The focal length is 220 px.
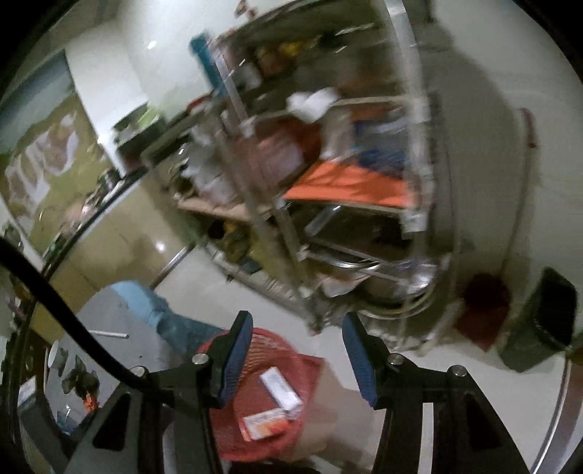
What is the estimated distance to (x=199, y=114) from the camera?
0.353m

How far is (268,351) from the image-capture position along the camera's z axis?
40.2 centimetres

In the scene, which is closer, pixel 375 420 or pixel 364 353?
pixel 364 353

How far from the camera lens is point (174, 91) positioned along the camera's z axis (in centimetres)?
107.5

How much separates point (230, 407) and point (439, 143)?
0.873m

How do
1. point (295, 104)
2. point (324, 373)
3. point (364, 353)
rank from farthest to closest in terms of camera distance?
1. point (324, 373)
2. point (295, 104)
3. point (364, 353)

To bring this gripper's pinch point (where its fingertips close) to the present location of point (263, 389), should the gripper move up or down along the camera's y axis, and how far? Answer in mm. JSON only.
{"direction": "down", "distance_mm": 243}

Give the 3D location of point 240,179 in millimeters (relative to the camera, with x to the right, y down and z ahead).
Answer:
(-119, -169, 458)

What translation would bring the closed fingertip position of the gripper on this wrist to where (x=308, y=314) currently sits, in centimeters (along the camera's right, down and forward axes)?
(5.1, 18.3, 70.2)

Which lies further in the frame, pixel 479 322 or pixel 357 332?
pixel 479 322

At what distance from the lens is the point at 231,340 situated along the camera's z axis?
0.293 ft

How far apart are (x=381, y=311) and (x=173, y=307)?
1.269m

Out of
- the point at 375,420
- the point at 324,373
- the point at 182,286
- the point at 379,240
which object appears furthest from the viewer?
the point at 182,286

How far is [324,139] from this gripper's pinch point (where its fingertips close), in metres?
0.323

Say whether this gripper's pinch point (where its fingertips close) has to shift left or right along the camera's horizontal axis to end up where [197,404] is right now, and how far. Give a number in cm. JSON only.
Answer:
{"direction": "left", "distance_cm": 3.1}

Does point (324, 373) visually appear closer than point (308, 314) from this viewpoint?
Yes

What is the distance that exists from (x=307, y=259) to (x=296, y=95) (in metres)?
0.465

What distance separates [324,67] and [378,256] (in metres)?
0.427

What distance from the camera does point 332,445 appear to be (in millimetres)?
574

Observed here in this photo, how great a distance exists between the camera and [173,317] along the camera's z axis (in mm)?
443

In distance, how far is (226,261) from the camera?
1.131m

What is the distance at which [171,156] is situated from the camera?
133.3cm

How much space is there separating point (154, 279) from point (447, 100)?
6.449ft

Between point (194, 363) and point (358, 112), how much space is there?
512mm

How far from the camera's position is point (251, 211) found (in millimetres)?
522

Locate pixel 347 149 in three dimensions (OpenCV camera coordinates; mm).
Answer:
(89, -184, 346)

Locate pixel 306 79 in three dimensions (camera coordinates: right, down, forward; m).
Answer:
(0.029, -0.439, 0.426)
